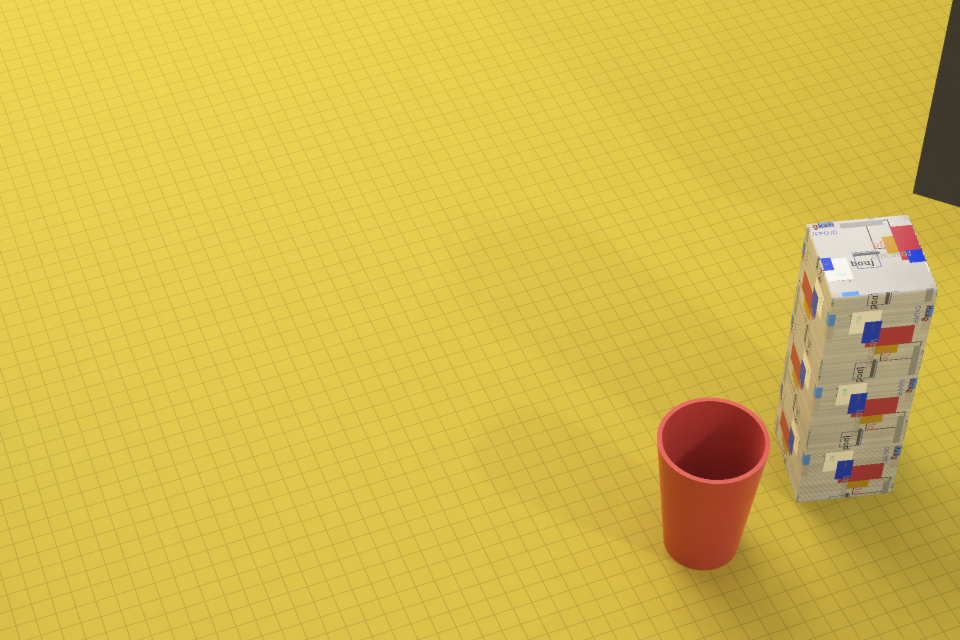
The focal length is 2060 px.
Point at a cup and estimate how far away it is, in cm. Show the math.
Pixel: (710, 453)
Opposite edges: (713, 398), (713, 568)
Apparent size = 568 - 398 = 170 px
Actual size ≈ 11.3 cm
Distance from the camera = focal length · actual size / apparent size = 2060 · 11.3 / 170 = 136.9 cm
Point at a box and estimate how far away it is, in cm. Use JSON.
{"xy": [853, 356], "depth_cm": 125.8}
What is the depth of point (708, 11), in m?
1.72
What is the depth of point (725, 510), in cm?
126.6
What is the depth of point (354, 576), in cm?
131.8
